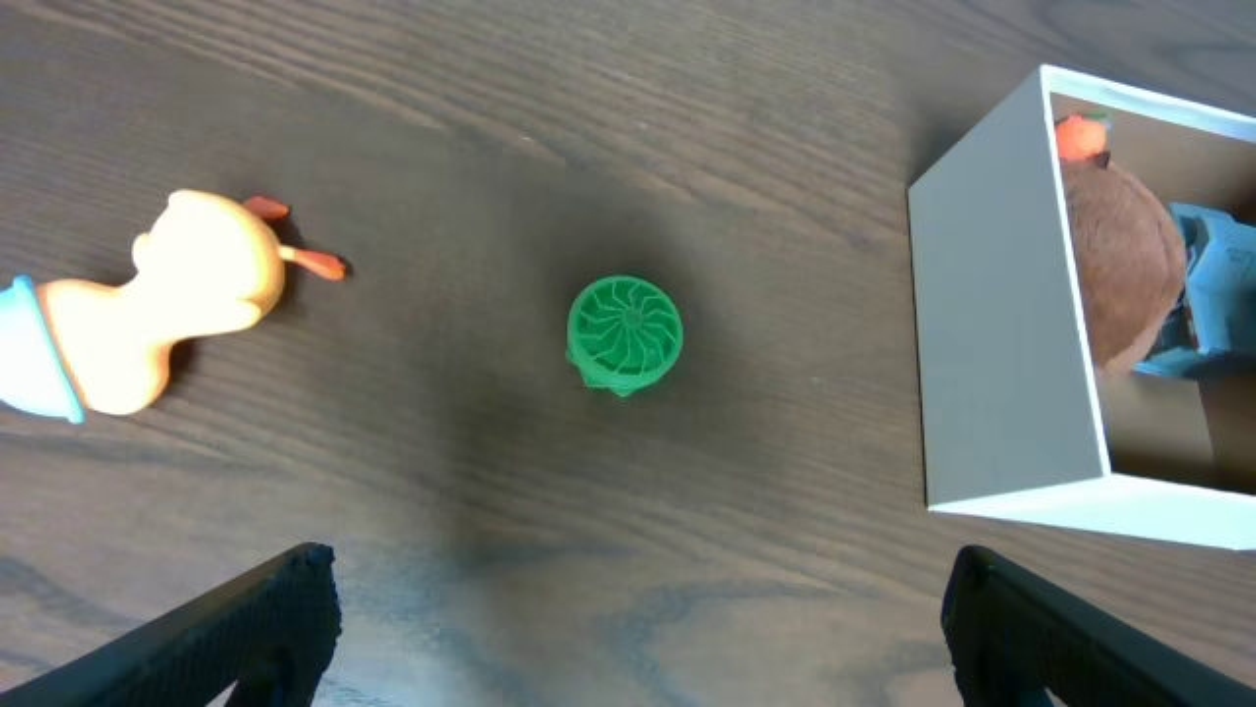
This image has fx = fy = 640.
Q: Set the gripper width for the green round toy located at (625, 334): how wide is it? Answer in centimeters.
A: 5.1
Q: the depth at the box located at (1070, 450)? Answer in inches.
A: 9.1
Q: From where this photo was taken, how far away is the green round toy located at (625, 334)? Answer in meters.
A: 0.280
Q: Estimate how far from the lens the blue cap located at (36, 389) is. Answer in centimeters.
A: 21.7
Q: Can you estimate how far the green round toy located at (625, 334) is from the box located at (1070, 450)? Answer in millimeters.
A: 176
